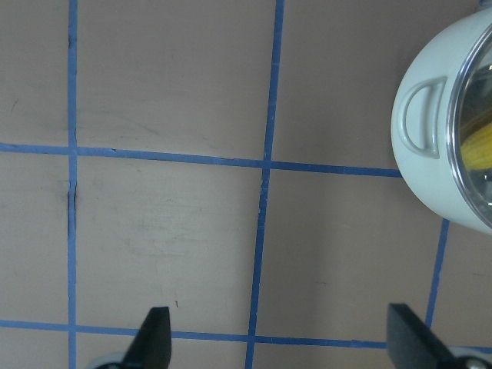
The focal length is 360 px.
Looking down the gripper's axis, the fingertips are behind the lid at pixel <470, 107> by 259 millimeters.
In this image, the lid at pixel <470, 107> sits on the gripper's right.
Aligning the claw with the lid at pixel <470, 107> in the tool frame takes 243 millimeters right and 121 millimeters up.
